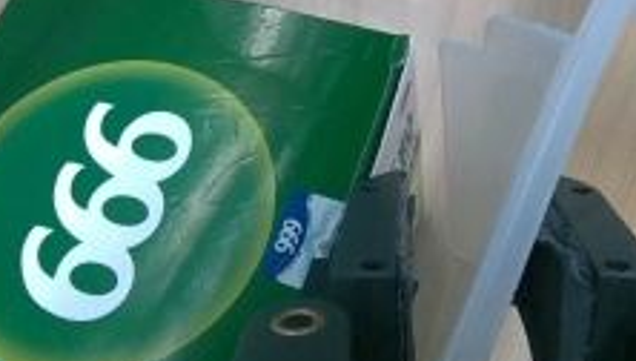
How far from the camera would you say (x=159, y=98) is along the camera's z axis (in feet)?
0.370

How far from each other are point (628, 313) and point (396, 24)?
0.156 m

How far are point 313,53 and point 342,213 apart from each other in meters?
0.030

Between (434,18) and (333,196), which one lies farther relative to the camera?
(434,18)

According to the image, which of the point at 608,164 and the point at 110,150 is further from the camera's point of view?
the point at 608,164

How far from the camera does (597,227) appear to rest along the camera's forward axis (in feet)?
0.270

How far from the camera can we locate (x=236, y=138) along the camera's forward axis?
10.7 cm

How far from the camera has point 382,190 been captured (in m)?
0.102

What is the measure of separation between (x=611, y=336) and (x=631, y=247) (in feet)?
0.041

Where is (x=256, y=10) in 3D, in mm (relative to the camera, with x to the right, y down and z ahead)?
(-10, -30, 117)

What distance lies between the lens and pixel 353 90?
108 millimetres

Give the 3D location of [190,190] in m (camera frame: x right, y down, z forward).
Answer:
(-0.020, 0.002, 0.105)

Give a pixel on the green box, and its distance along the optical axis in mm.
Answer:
[110,213], 106 mm

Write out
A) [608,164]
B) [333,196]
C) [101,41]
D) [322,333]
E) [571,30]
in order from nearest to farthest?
[322,333]
[333,196]
[101,41]
[608,164]
[571,30]

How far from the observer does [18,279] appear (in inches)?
4.08

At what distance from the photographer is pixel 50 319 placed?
100 millimetres

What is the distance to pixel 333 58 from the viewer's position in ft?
0.363
